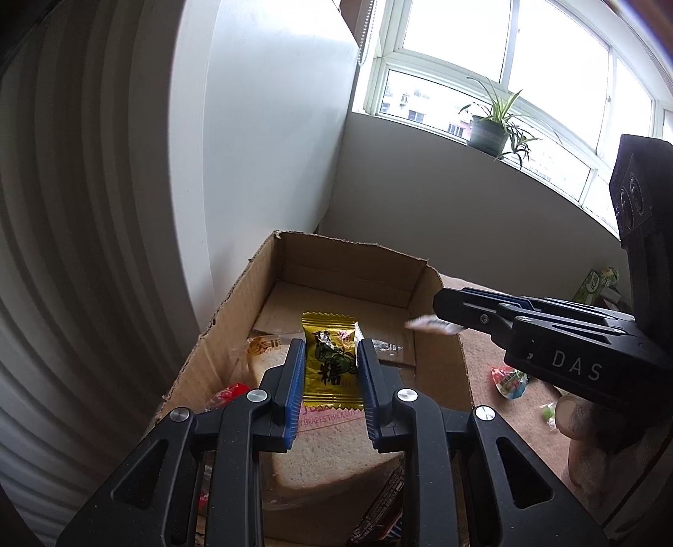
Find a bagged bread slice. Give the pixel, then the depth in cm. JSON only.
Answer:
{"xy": [332, 450], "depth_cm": 12.1}

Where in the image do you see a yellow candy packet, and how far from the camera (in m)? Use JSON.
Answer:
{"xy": [330, 362], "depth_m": 0.114}

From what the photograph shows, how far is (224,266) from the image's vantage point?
244 mm

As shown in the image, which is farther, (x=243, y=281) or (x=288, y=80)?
(x=288, y=80)

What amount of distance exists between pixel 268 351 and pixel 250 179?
6.95 inches

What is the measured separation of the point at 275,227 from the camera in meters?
0.377

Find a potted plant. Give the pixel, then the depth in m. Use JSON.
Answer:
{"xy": [490, 133], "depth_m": 0.614}

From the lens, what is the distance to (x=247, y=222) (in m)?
0.274

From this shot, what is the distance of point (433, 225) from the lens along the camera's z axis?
0.765 m

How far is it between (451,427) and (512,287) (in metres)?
0.996

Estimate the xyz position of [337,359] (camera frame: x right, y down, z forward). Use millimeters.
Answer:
(3, 37, 115)

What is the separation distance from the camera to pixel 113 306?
21.4 cm

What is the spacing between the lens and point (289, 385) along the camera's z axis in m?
0.084

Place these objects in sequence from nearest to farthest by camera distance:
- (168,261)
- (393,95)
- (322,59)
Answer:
(168,261), (322,59), (393,95)

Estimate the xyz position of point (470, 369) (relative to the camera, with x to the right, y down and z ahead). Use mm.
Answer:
(146, 94, 232)

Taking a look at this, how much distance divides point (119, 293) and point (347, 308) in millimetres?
249

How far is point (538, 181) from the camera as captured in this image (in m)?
0.586

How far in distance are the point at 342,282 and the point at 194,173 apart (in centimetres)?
18.4

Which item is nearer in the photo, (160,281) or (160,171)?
(160,171)

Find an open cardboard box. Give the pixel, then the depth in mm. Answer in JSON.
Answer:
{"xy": [236, 303], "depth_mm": 183}

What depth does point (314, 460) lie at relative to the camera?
115mm
